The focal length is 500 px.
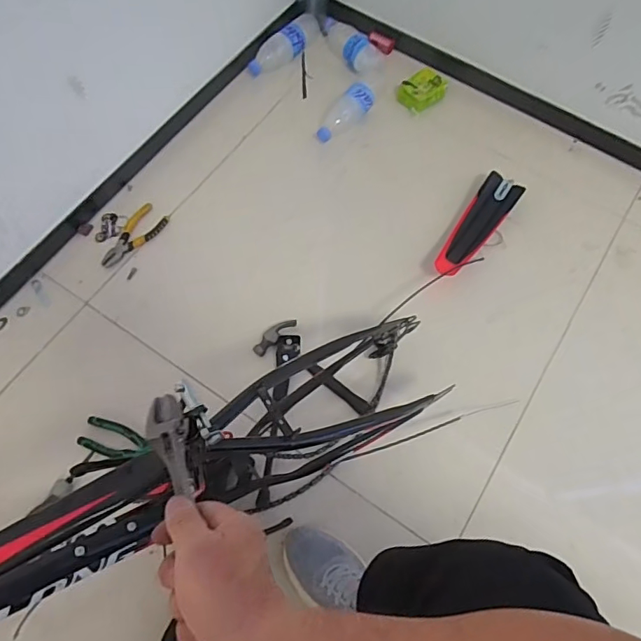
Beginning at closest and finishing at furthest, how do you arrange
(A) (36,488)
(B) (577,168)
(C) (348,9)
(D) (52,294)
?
(A) (36,488)
(D) (52,294)
(B) (577,168)
(C) (348,9)

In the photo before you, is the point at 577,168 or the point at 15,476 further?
the point at 577,168

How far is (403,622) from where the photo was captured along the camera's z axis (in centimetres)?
29.2

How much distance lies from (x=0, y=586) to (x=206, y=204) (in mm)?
749

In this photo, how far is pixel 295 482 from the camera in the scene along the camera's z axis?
84.4 centimetres

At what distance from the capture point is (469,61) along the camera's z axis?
1147 millimetres

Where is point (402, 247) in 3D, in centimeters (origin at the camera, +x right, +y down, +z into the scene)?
(17.1, -15.2, 104.5)

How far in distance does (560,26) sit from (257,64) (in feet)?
2.078

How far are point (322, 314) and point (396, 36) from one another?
71.3 centimetres

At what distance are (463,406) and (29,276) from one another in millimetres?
850

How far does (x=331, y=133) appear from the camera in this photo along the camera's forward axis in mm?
1110

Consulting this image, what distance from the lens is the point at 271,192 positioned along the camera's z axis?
108.2cm

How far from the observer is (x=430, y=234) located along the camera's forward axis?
3.418ft

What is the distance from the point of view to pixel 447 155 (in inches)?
43.17

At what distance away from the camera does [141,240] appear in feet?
3.289

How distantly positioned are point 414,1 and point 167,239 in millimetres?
763

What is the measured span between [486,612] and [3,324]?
95.7 cm

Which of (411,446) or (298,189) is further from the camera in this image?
(298,189)

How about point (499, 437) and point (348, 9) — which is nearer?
point (499, 437)

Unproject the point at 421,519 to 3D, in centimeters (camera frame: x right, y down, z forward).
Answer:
(16.8, 33.0, 83.6)

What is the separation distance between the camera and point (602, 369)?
986 millimetres

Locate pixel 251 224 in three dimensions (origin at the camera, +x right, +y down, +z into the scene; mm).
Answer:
(-145, -202, 1058)

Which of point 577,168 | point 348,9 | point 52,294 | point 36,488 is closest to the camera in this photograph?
point 36,488
